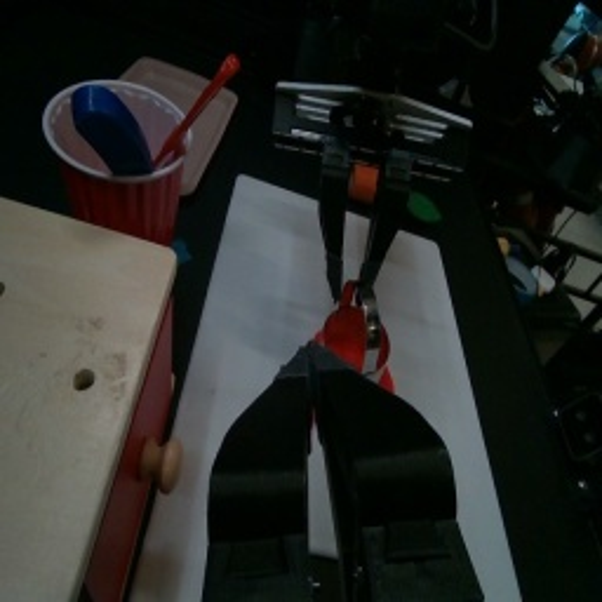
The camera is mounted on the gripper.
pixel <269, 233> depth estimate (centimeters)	39.6
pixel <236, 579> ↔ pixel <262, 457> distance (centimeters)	1.7
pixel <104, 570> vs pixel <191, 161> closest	pixel <104, 570>
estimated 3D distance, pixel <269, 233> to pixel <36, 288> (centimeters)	24.9
